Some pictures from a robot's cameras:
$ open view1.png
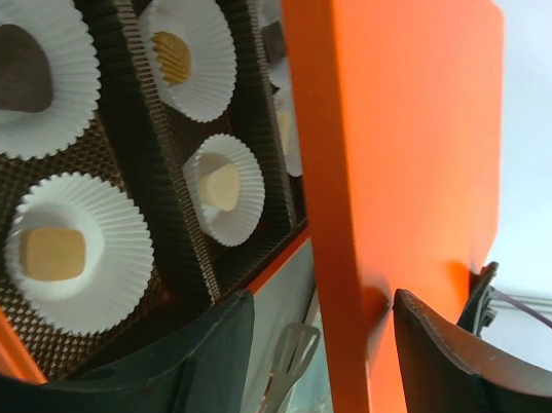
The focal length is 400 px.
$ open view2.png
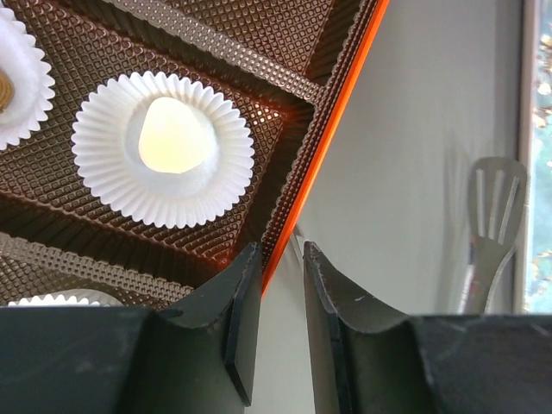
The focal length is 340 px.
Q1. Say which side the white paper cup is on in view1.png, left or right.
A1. Left.

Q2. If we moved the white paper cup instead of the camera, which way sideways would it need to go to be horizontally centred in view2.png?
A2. Right.

